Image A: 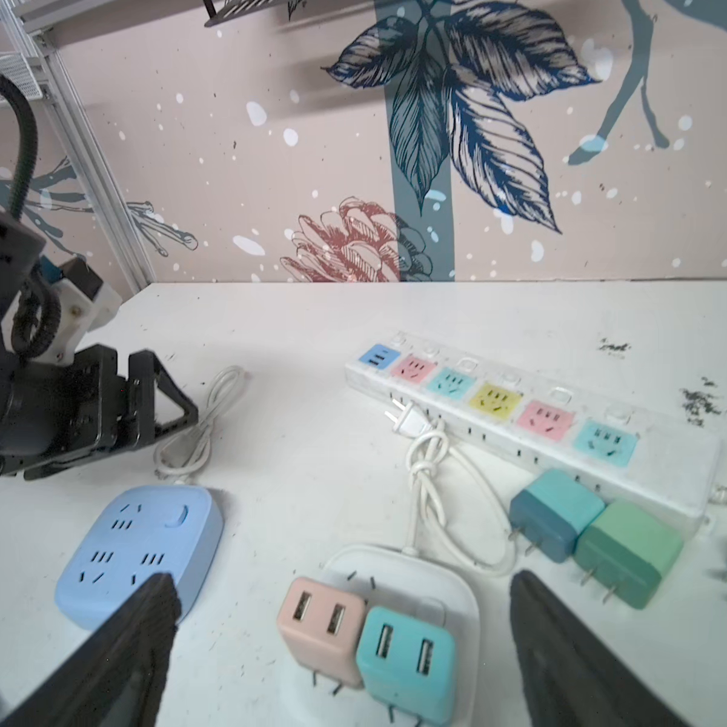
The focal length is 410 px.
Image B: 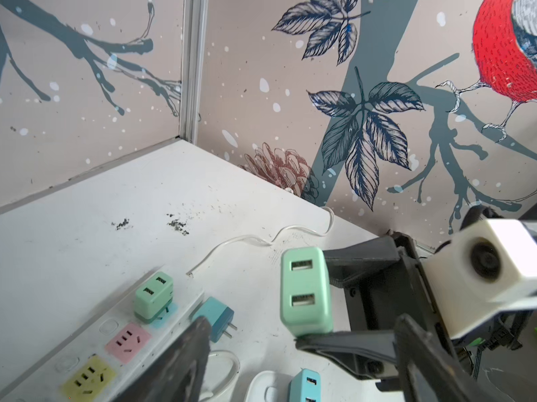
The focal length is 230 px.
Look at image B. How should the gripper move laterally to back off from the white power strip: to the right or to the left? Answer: right
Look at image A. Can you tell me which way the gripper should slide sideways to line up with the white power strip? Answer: right
